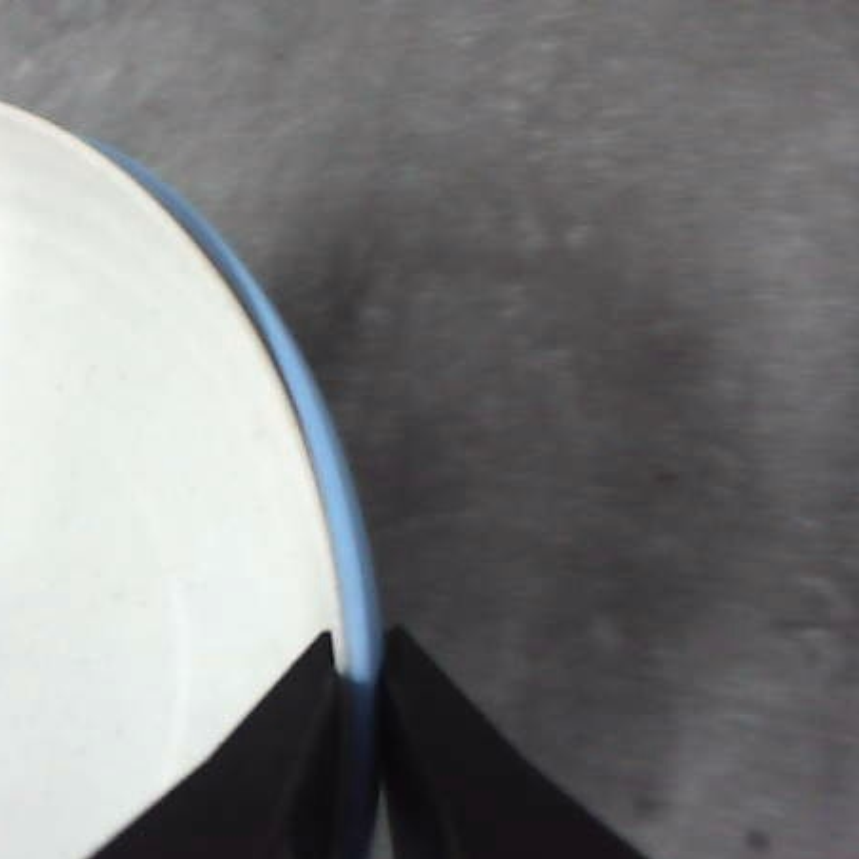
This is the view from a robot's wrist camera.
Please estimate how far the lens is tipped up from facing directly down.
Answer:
roughly 30 deg
